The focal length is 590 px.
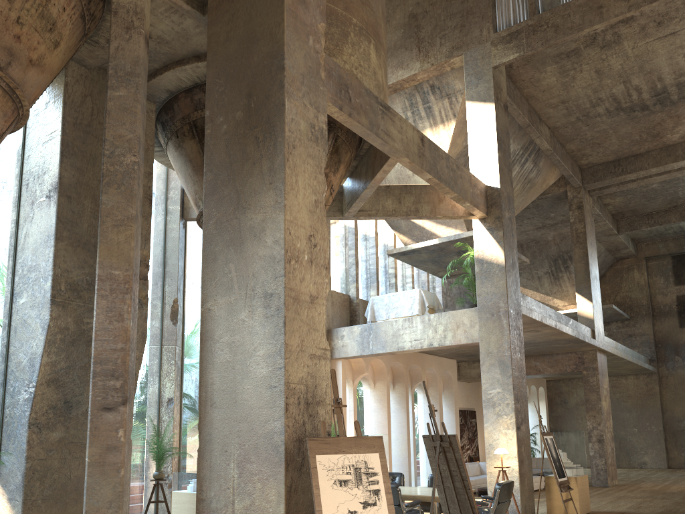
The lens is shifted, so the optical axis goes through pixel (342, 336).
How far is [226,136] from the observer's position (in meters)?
5.74

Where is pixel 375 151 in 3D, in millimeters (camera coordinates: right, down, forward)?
(541, -3019, 9600)

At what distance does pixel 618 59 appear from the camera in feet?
41.2

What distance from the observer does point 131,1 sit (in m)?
5.90

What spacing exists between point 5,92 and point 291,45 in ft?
9.04

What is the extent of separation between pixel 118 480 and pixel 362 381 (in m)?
47.4

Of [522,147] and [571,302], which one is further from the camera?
[571,302]

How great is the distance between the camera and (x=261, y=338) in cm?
511

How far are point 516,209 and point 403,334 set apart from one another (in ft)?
23.1

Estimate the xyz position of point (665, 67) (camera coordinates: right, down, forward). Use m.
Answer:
(7.07, -5.88, 12.85)

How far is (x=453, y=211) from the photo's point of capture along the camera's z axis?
11392 millimetres

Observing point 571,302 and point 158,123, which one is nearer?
point 158,123

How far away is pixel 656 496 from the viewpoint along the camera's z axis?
13788 millimetres

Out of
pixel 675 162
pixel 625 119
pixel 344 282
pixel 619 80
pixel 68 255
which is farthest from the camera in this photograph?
pixel 344 282

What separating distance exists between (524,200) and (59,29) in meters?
14.1

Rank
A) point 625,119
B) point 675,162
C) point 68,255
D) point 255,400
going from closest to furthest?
point 255,400
point 68,255
point 625,119
point 675,162

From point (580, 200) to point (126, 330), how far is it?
15.8 m

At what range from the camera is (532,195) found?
17.4 metres

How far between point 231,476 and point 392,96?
440 inches

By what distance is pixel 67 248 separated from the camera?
7203mm

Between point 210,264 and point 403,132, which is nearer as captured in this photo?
point 210,264

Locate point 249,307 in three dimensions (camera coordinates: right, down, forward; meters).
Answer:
(-0.83, -0.26, 5.24)

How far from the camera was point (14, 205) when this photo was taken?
105ft
